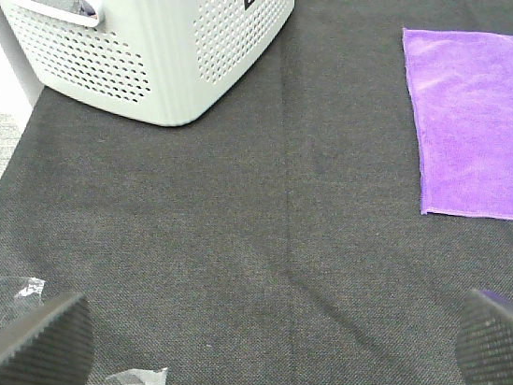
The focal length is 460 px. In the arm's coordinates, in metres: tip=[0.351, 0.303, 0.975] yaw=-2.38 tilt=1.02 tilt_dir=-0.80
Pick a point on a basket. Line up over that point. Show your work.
Basket: pixel (156, 61)
Where the gripper would land: below the image
Error right in the image: about -0.110 m
Error up in the image: about 0.325 m
Image right, in the arm's axes = (cos(yaw), sin(yaw)) = (cos(-2.38), sin(-2.38)) = (-0.724, -0.690)
Image up, in the arm's axes = (-sin(yaw), cos(yaw)) = (0.690, -0.724)
Move = error right * image right + error up * image up = -0.110 * (-0.724, -0.690) + 0.325 * (0.690, -0.724) = (0.304, -0.159) m
Target = tip + move = (0.351, 0.303) + (0.304, -0.159) = (0.655, 0.144) m
Length of the move = sqrt(0.304^2 + (-0.159)^2) = 0.343 m
Lined up already (within 0.02 m)? 0.343 >= 0.02, so no
